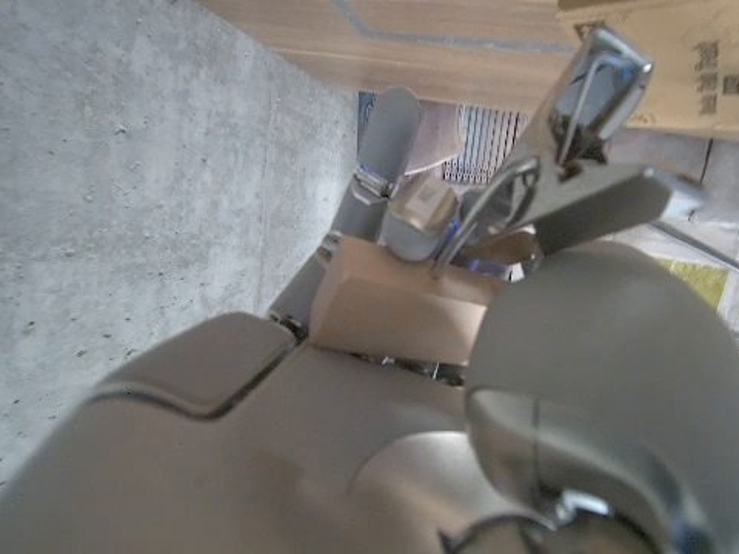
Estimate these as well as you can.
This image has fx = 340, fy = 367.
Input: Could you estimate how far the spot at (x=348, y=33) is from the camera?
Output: 455 millimetres
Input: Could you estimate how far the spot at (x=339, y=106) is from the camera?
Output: 807 millimetres
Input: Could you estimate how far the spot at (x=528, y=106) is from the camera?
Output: 548 millimetres
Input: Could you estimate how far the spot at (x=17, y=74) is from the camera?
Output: 383 millimetres
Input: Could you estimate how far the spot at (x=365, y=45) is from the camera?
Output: 479 millimetres
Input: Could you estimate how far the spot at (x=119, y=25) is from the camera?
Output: 438 millimetres
